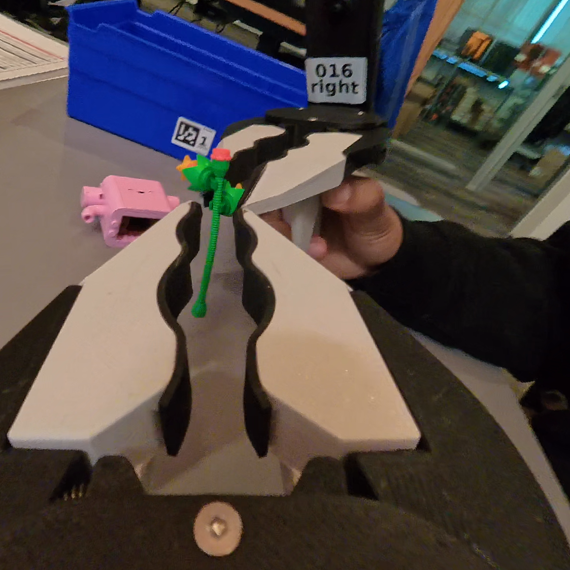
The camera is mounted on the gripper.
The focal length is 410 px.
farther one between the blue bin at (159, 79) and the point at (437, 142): The point at (437, 142).
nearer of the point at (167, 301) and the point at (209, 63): The point at (167, 301).
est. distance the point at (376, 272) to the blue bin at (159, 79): 27 cm.
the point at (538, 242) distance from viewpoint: 42 cm.
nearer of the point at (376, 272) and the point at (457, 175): The point at (376, 272).
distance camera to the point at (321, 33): 24 cm.
